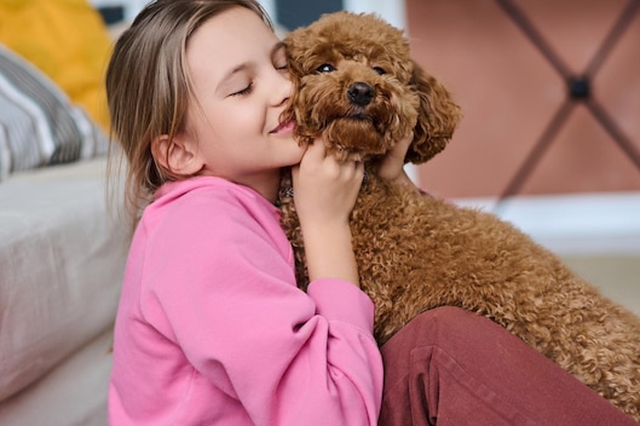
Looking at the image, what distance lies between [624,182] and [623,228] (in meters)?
0.17

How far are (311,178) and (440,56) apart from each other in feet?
7.06

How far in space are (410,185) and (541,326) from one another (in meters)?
0.26

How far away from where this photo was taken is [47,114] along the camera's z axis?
190cm

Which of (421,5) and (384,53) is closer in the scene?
(384,53)

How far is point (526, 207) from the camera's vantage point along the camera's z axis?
10.1ft

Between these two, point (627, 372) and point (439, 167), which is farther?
point (439, 167)

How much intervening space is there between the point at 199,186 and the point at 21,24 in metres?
1.62

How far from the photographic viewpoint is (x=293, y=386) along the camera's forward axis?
84cm

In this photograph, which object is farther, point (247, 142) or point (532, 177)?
point (532, 177)

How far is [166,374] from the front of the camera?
93 cm

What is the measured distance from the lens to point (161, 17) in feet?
3.34

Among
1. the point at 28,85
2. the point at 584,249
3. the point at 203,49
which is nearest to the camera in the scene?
the point at 203,49

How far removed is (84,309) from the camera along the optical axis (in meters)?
1.32

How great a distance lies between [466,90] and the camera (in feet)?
9.95

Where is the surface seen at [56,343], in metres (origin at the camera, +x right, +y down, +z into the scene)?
(-0.40, 0.20, 1.23)

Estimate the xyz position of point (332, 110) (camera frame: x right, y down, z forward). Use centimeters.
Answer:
(1, -11, 91)

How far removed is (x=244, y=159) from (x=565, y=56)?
7.35ft

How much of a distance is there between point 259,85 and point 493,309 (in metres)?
0.39

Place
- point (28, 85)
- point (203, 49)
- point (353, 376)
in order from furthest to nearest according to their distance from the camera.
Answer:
point (28, 85), point (203, 49), point (353, 376)

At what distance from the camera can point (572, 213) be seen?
9.99ft

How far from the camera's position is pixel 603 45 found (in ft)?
9.28

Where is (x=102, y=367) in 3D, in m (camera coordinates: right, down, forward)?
(-0.39, 0.27, 1.43)
